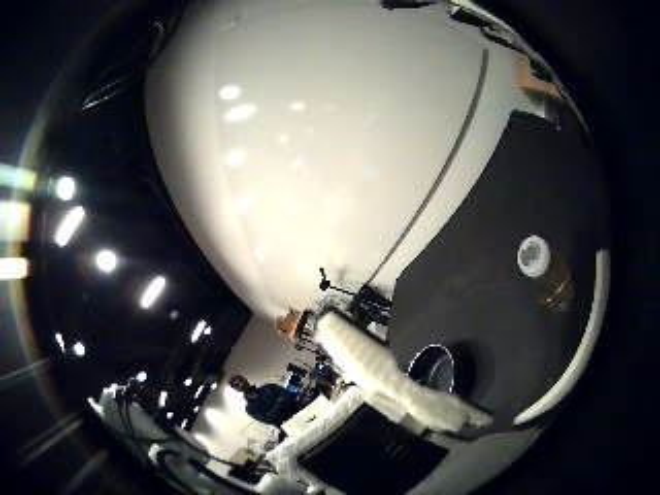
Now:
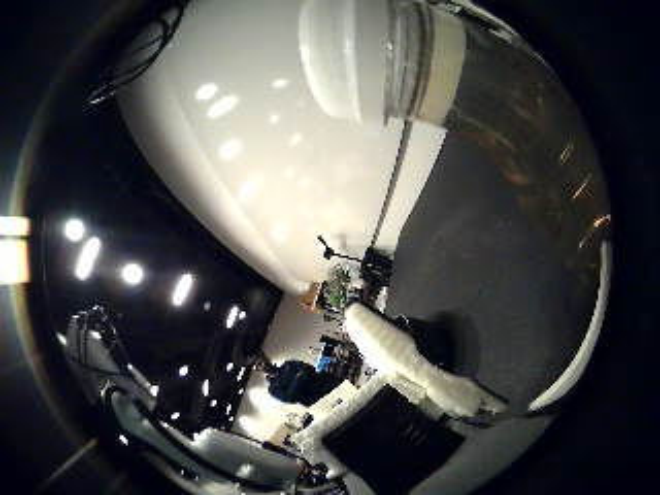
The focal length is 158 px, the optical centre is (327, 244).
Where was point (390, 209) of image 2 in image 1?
[397, 252]
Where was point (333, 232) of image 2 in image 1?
[333, 265]
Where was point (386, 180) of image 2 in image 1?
[402, 224]
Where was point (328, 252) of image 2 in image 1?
[324, 284]
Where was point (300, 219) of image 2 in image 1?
[303, 247]
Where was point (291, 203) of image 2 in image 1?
[300, 230]
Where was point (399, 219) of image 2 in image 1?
[402, 262]
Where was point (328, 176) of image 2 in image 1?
[349, 214]
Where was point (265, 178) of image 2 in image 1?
[281, 200]
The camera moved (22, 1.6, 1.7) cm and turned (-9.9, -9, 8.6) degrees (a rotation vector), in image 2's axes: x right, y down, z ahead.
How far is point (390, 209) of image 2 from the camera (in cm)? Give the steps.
Same point in image 1: (397, 252)
Lens distortion: small
With the camera's turn undone = (397, 252) rotated by (9.9, 9, -8.6) degrees = (429, 210)
Shift in x = 429 - 390 = 39 px
Pixels from centre = 429 - 327 = 102 px
Depth = (focal length * move right - pixels from centre * move ahead) / shift = (158 * 22 - 102 * 1.7) / 39 = (3476 - 173.4) / 39 = 3302.6 / 39 = 84.7 cm
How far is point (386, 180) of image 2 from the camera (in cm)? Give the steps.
Same point in image 1: (402, 224)
Lens distortion: small
With the camera's turn undone = (402, 224) rotated by (9.9, 9, -8.6) degrees = (433, 177)
Shift in x = 433 - 386 = 47 px
Pixels from centre = 433 - 327 = 106 px
Depth = (focal length * move right - pixels from centre * move ahead) / shift = (158 * 22 - 106 * 1.7) / 47 = (3476 - 180.2) / 47 = 3295.8 / 47 = 70.1 cm
